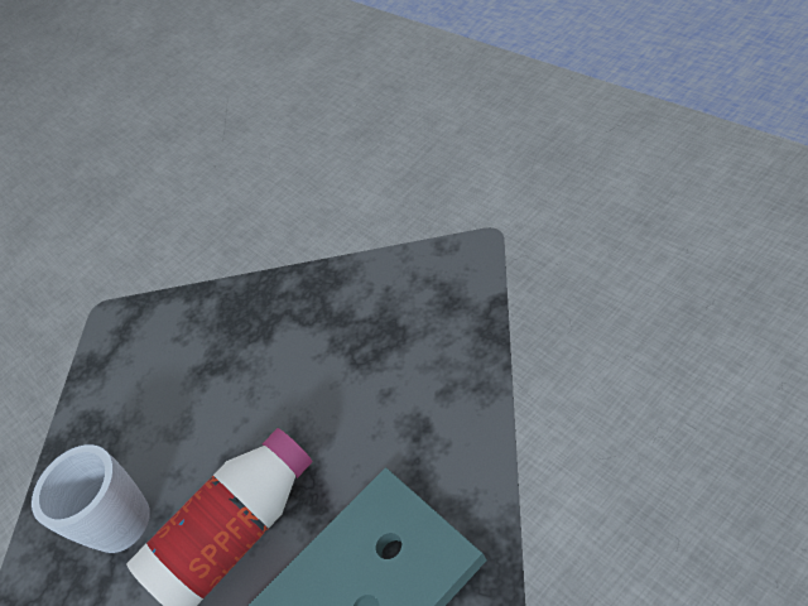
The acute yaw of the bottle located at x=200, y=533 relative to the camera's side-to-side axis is 46 deg.
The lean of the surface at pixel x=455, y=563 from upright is 90 deg.
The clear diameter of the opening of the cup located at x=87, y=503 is 44 millimetres.
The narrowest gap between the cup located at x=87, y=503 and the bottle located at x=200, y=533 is 30 millimetres.
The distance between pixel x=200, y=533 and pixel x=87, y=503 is 116 millimetres.
